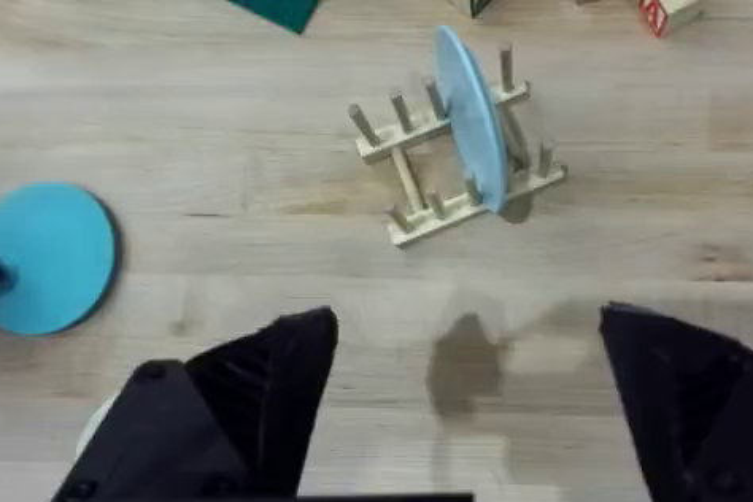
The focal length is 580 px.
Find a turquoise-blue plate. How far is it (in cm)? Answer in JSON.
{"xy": [46, 253], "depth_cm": 43.5}
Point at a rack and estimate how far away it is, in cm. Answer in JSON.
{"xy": [424, 167], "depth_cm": 42.0}
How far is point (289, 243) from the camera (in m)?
0.422
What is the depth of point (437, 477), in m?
0.390
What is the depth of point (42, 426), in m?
0.420
